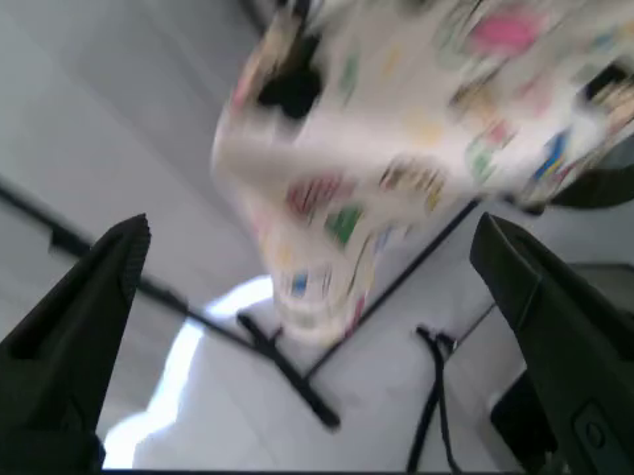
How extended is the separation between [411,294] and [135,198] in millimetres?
688

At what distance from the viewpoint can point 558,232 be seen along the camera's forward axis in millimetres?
1045

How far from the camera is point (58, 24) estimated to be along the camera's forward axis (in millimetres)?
620

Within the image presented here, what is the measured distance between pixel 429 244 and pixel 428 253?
2.7 cm

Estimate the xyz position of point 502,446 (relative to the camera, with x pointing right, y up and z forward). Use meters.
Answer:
(0.281, -0.319, 0.675)

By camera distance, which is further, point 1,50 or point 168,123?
point 168,123

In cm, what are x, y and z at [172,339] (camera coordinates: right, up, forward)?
(-41.6, -29.5, 120.1)

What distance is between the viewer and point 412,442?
3.046ft

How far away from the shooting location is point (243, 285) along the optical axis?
1.211 metres

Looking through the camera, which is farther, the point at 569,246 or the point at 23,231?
the point at 569,246

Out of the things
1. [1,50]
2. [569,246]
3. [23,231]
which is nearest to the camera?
[1,50]

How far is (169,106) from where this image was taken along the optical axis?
79.2 cm

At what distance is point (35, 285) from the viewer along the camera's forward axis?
872mm

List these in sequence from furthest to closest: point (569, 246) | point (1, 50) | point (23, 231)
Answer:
point (569, 246) → point (23, 231) → point (1, 50)

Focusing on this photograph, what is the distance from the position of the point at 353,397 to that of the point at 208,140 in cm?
66.5

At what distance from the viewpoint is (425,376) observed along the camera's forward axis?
0.988 meters

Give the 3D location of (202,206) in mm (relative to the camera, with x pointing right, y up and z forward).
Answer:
(-261, 71, 962)

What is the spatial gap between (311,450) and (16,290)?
0.734 metres

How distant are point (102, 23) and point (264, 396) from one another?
2.860 feet

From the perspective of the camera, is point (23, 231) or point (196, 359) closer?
point (23, 231)

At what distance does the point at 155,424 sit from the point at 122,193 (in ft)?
2.097

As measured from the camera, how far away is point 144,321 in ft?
3.758

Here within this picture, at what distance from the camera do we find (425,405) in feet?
3.082
